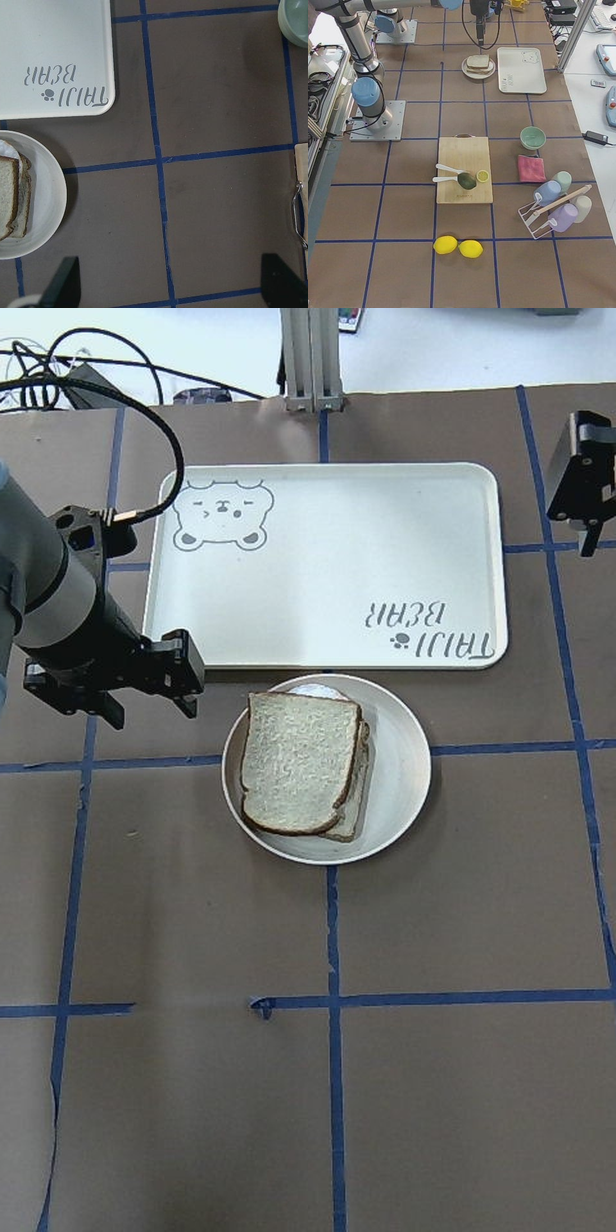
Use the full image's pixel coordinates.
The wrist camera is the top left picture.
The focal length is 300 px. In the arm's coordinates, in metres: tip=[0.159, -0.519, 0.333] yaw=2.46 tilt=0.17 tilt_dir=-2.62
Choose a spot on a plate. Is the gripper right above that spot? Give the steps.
Plate: at (50, 193)
Where the gripper would land: (142, 199)
Offset right in the picture ≈ -0.149 m
Offset up in the picture ≈ 0.014 m
Picture right, in the arm's axes = (cos(yaw), sin(yaw)) = (cos(2.46), sin(2.46)) = (-0.777, 0.630)
Picture up, in the arm's axes = (-sin(yaw), cos(yaw)) = (-0.630, -0.777)
Move = offset right × picture right + offset up × picture up = -0.149 × (-0.777, 0.630) + 0.014 × (-0.630, -0.777) = (0.107, -0.105) m
Goal = tip + move = (0.159, -0.519) + (0.107, -0.105) = (0.266, -0.624) m
Distance to move = √(0.107² + (-0.105)²) = 0.150 m
Lined up (within 0.02 m)? 0.150 ≥ 0.02, so no
